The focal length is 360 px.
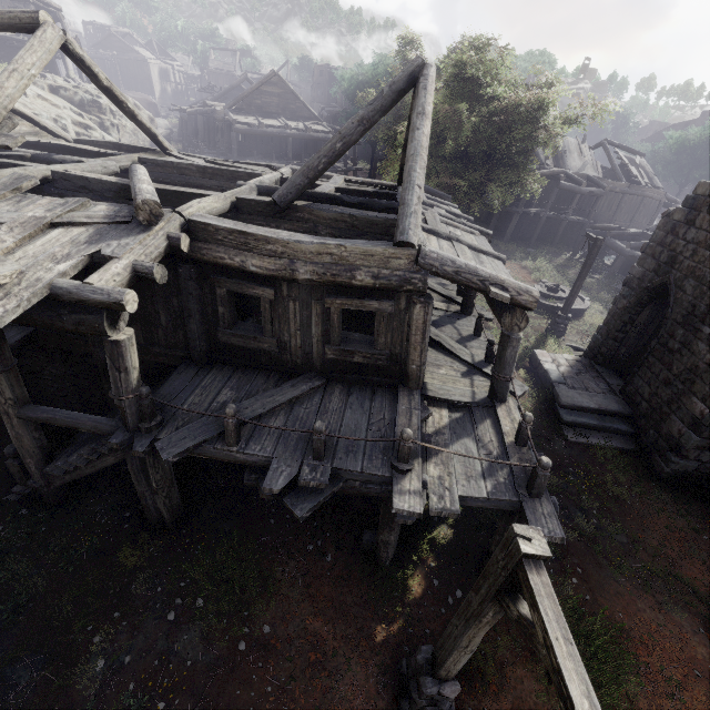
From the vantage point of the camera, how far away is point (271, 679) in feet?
19.5

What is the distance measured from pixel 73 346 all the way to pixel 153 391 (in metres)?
2.55

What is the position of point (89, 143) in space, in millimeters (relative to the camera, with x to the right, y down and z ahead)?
(-10788, -8581, 14414)

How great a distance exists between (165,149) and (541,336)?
1744 centimetres

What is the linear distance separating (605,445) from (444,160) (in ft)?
55.4

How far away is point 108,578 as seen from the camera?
260 inches

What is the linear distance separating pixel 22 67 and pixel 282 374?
912cm

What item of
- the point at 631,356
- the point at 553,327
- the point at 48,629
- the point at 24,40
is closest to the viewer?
the point at 48,629

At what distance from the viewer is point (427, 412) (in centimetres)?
744

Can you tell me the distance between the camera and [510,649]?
6672 mm

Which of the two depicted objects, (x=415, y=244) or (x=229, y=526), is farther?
(x=229, y=526)

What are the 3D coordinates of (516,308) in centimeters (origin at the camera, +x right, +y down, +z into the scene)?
(319, -91, 701)

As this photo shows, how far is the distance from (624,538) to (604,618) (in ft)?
9.18

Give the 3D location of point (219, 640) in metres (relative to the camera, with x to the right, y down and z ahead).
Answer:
(-2.40, 5.05, 6.27)

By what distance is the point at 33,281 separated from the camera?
15.8 feet

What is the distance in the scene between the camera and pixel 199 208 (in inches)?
285

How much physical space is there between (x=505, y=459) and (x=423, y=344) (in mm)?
2699

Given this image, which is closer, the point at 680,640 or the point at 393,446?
the point at 393,446

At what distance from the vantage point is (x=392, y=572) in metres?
7.59

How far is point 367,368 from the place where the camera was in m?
7.86

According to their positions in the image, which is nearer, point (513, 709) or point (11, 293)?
point (11, 293)

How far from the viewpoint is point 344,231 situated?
28.8 ft

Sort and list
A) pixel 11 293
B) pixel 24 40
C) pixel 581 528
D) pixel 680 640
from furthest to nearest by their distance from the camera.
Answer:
pixel 24 40, pixel 581 528, pixel 680 640, pixel 11 293
